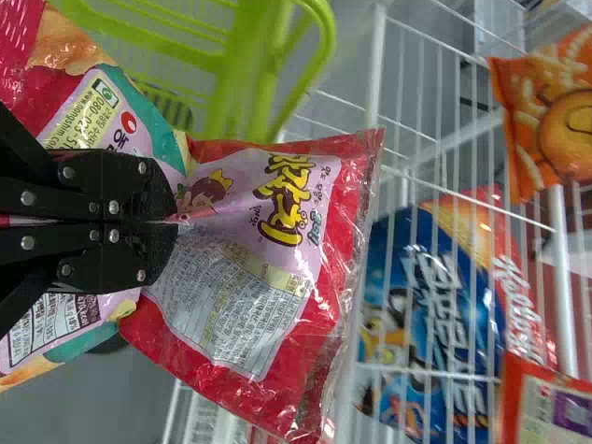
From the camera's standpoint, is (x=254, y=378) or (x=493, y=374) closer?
(x=254, y=378)

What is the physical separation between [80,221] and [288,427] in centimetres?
12.6

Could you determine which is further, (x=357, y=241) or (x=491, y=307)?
(x=491, y=307)

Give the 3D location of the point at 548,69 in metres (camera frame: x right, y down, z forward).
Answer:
(0.236, -0.143, 0.336)

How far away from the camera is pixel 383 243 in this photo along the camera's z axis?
40.5 cm

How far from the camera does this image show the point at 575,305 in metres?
0.370

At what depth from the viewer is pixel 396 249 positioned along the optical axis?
1.288ft

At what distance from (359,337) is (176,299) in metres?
0.312

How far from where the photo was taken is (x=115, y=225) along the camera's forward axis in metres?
0.130

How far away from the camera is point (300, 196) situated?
169 millimetres

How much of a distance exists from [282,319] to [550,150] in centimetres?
32.4

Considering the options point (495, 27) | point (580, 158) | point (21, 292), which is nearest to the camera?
point (21, 292)

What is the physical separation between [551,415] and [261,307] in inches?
10.06

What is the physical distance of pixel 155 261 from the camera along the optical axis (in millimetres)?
155

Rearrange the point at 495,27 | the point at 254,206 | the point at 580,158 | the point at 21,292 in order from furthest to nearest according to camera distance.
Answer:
1. the point at 495,27
2. the point at 580,158
3. the point at 254,206
4. the point at 21,292

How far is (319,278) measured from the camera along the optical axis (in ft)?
0.564

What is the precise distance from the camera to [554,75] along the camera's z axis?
1.092 feet

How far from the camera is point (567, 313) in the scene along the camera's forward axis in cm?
36.6

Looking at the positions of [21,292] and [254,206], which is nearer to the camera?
[21,292]

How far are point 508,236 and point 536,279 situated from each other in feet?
0.177

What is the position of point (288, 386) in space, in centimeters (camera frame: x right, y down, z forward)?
(-0.4, 7.6, 17.0)

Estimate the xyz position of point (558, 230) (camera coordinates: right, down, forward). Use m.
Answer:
(0.282, 0.009, 0.387)
